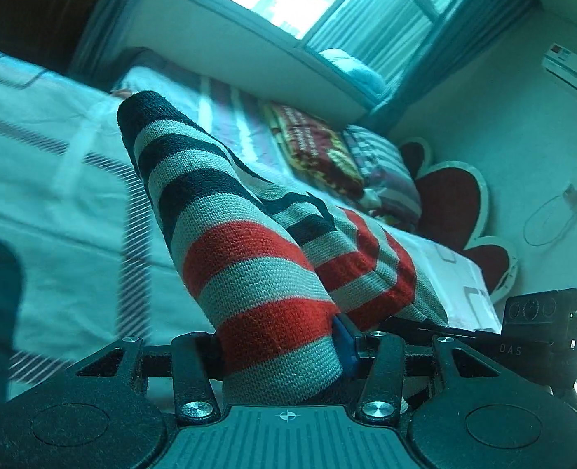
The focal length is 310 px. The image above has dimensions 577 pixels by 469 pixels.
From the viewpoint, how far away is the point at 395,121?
210.6cm

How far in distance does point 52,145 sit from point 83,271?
0.17m

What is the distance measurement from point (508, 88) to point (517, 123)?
32.0 centimetres

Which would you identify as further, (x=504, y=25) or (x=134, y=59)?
(x=504, y=25)

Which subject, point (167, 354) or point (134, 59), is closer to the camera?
point (167, 354)

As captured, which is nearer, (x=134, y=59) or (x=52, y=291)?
(x=52, y=291)

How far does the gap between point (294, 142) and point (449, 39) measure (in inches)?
57.33

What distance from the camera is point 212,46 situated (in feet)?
4.83

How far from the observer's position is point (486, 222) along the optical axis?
164.0 cm

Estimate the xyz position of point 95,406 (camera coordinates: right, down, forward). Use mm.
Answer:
(-46, 40, 54)

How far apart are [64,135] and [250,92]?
1659 millimetres

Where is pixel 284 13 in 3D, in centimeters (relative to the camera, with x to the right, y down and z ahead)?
(-2.1, -139.0, 157.8)

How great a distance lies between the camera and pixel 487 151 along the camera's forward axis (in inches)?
68.53

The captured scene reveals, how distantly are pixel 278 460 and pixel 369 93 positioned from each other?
2381 mm

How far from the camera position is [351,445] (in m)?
0.05

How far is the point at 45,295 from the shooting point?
0.18m

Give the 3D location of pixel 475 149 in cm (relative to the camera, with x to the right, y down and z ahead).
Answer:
(130.6, -61.1, 181.9)

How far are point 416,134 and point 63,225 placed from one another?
8.026 ft

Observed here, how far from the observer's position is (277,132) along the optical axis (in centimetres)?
151.5

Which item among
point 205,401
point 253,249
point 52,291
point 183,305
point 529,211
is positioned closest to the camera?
point 205,401

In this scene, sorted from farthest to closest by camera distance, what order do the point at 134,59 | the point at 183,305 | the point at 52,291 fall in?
1. the point at 134,59
2. the point at 183,305
3. the point at 52,291

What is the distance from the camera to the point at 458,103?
6.476 feet

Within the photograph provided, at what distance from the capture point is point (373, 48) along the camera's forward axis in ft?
9.53
